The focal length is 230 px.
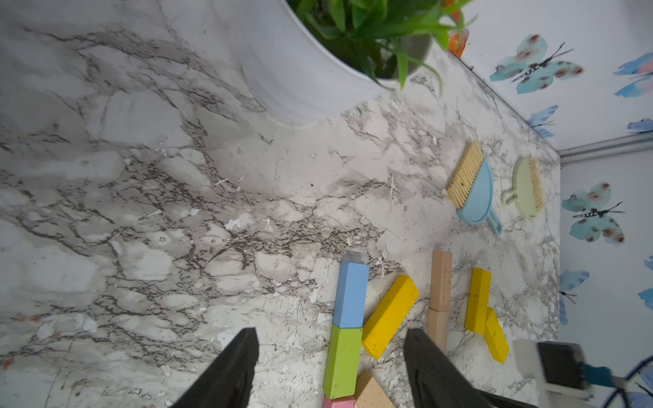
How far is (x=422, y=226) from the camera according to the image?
0.319 meters

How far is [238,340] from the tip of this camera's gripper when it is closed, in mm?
36

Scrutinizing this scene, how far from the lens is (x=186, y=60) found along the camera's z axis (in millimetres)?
183

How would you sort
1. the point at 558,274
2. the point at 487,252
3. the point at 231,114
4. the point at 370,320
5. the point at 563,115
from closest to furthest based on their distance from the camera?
the point at 231,114 < the point at 370,320 < the point at 487,252 < the point at 563,115 < the point at 558,274

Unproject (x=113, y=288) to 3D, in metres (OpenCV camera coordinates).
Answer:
(-0.147, 0.051, 0.155)

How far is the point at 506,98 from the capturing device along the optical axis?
48.6cm

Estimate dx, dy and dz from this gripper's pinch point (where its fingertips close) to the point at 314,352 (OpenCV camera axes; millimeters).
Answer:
(-16, 84, 131)

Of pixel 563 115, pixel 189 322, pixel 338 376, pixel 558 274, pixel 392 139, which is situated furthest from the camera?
pixel 558 274

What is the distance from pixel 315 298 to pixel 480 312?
0.283 metres

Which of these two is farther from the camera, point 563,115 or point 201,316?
point 563,115

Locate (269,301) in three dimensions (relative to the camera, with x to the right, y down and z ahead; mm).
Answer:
(-54, 79, 207)

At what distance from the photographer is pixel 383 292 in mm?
277

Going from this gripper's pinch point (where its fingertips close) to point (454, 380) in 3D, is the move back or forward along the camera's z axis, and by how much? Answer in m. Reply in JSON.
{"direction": "back", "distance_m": 0.030}

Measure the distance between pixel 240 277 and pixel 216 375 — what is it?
136 millimetres

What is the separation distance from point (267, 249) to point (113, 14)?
7.69 inches

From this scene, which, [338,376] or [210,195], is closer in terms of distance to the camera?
[210,195]

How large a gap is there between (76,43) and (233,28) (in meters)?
0.108

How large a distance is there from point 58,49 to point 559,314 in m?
0.952

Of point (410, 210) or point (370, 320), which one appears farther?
point (410, 210)

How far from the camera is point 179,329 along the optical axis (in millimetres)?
172

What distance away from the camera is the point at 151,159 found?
16.9 centimetres

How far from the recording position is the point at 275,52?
0.421 feet

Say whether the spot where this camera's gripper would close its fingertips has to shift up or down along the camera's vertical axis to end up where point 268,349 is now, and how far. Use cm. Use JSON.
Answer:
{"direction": "down", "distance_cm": 6.8}

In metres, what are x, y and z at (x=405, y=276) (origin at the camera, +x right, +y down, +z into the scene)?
(0.093, 0.078, 0.282)

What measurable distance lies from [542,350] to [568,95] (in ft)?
1.656

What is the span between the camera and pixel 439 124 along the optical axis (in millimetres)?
349

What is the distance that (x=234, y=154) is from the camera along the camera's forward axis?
0.198m
